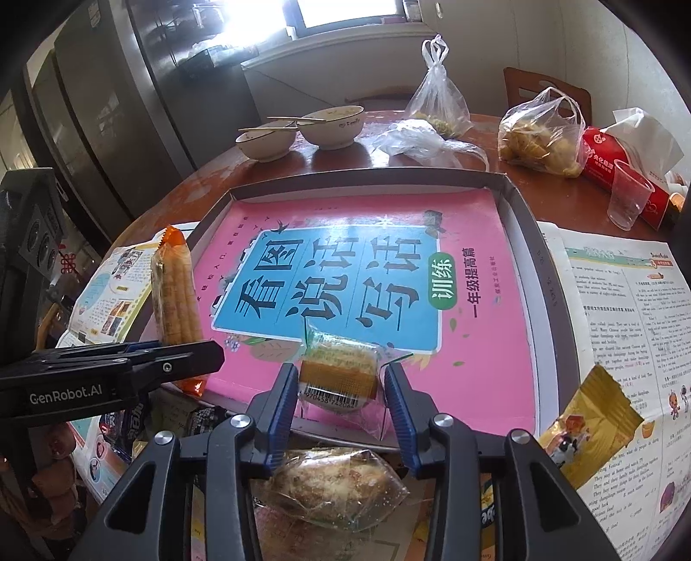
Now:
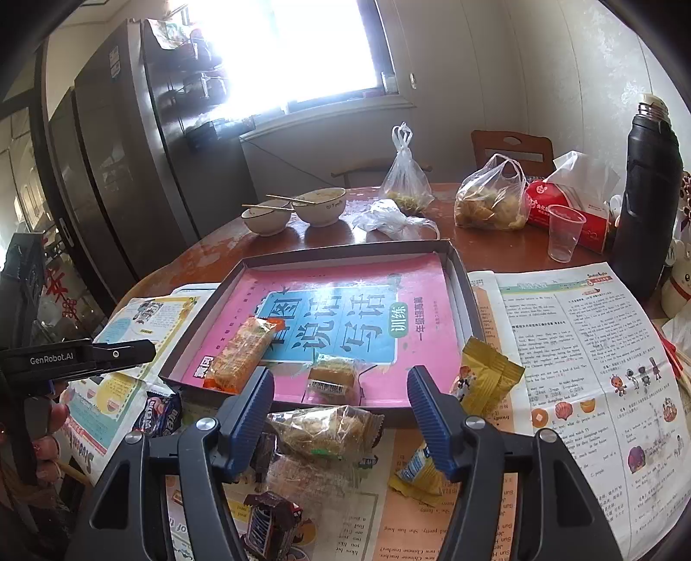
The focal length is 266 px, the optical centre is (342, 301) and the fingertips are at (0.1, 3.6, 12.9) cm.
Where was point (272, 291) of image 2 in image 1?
[265, 230]
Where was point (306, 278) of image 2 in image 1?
[310, 211]
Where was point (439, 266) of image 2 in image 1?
[492, 208]
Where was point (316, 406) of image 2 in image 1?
[317, 444]
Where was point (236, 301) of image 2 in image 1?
[219, 245]
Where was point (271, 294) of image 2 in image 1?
[264, 234]
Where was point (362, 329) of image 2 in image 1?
[390, 291]
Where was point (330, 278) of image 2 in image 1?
[343, 213]
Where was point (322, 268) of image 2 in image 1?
[332, 198]
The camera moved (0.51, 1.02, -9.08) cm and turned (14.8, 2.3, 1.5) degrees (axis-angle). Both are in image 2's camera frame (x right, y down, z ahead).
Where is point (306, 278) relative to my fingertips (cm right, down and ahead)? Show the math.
Match in image 1: (310, 211)
Lens distortion: small
With the camera's turn undone = (310, 211) rotated by (-14.8, -2.3, -1.5) degrees = (300, 284)
Shift in x = 300 − 306 = -6 px, too small to triangulate
Depth by eye ≈ 36.2 cm
Right of the camera ≈ -5.0 cm
Down from the camera ≈ -3.3 cm
From the fingertips = (right, down, depth) − fingertips = (-5.0, -3.3, 36.2) − (0.1, 3.6, 12.9) = (-5.1, -6.9, 23.3) cm
Would the fingertips close on that exact spot? no
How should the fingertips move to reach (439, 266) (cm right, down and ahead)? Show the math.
Match in image 1: (492, 208)
Lens distortion: too large to triangulate
Depth by eye ≈ 30.7 cm
Right of the camera ≈ 11.7 cm
Down from the camera ≈ -4.3 cm
From the fingertips = (right, down, depth) − fingertips = (11.7, -4.3, 30.7) − (0.1, 3.6, 12.9) = (11.6, -7.9, 17.8) cm
Would the fingertips close on that exact spot? no
